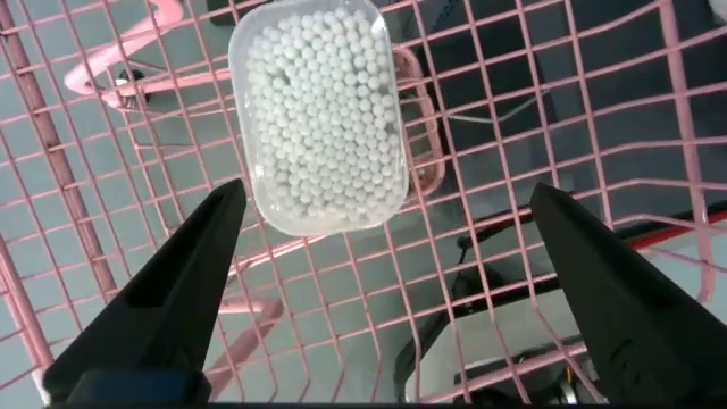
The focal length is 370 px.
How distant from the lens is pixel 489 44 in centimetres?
31.9

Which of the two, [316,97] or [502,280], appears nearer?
[316,97]

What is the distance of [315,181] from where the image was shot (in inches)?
5.53

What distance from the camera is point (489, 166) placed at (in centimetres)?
33.0

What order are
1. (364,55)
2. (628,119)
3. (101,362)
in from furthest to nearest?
1. (628,119)
2. (364,55)
3. (101,362)

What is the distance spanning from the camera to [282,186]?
5.56 inches

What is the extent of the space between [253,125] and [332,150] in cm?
3.1

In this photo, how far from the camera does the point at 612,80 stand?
1.016 ft

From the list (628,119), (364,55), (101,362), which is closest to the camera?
(101,362)

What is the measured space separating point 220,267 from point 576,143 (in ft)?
1.034

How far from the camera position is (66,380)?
0.213 feet

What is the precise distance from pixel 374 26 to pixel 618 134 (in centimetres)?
28.0

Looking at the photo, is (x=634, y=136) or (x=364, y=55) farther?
(x=634, y=136)

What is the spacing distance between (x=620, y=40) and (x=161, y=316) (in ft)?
1.250

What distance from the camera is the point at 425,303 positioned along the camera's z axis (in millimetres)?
380

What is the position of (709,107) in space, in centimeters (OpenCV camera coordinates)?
(29.0, -8.8, 30.8)

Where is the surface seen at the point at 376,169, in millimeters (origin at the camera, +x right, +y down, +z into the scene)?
(6, -16, 139)

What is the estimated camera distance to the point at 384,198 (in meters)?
0.143

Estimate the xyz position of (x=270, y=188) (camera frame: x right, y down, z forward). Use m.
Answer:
(-0.035, -0.009, 0.143)

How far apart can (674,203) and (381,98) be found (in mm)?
319

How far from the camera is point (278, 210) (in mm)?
145

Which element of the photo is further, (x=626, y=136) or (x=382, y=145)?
(x=626, y=136)
